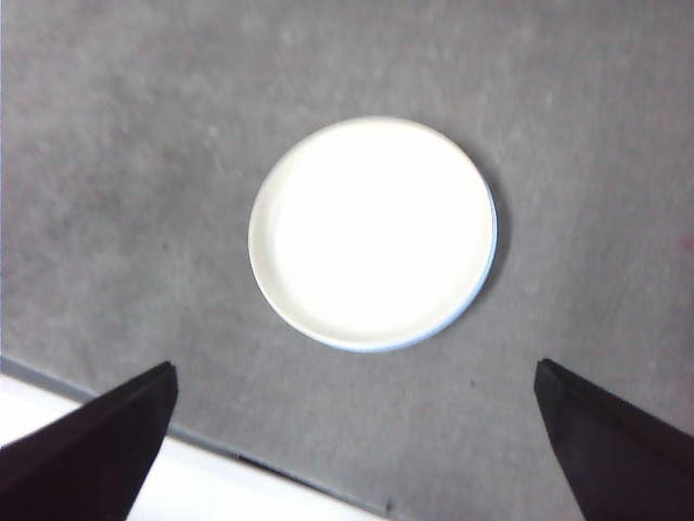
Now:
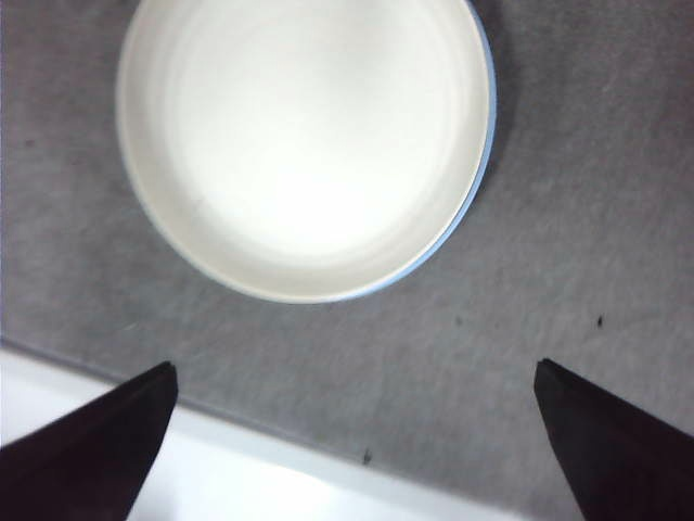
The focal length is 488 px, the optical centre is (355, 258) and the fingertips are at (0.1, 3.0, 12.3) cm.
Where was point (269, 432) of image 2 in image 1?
[305, 483]
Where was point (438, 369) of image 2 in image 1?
[455, 424]
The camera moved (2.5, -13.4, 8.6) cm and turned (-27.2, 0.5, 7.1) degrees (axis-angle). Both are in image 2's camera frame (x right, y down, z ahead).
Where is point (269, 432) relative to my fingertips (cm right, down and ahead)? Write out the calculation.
Match in image 1: (305, 483)
Lens distortion: small
Corrected for the turn = (305, 483) rotated by (27.2, -0.5, -7.1) degrees = (317, 242)
Disparity in y = 242 - 432 = -190 px
Pixels from centre = 242 - 258 = -16 px
Depth = (focal length · move down - pixels from centre · move ahead) / disparity = (488 · (-13.4) - (-16) · 8.6) / (-190) = (-6539.2 - (-137.6)) / (-190) = -6401.6 / (-190) = 33.7 cm
Right of the camera = (x - centre x) · depth / focal length = (269 - 355) · 33.7 / 488 = -5.9 cm
Down from the camera = (y - centre y) · depth / focal length = (432 - 258) · 33.7 / 488 = 12.0 cm
Offset = (right, down, depth) - fingertips = (-5.9, 12.0, 33.7) - (0.1, 3.0, 12.3) = (-6.0, 9.0, 21.4) cm
Between the fingers? no
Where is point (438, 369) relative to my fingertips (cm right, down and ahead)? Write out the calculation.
Match in image 1: (455, 424)
Lens distortion: small
Corrected for the turn = (455, 424) rotated by (27.2, -0.5, -7.1) degrees = (452, 174)
Disparity in y = 174 - 369 = -195 px
Pixels from centre = 174 - 258 = -84 px
Depth = (focal length · move down - pixels from centre · move ahead) / disparity = (488 · (-13.4) - (-84) · 8.6) / (-195) = (-6539.2 - (-722.4)) / (-195) = -5816.8 / (-195) = 29.8 cm
Right of the camera = (x - centre x) · depth / focal length = (438 - 355) · 29.8 / 488 = 5.1 cm
Down from the camera = (y - centre y) · depth / focal length = (369 - 258) · 29.8 / 488 = 6.8 cm
Offset = (right, down, depth) - fingertips = (5.1, 6.8, 29.8) - (0.1, 3.0, 12.3) = (5.0, 3.8, 17.5) cm
Between the fingers? no
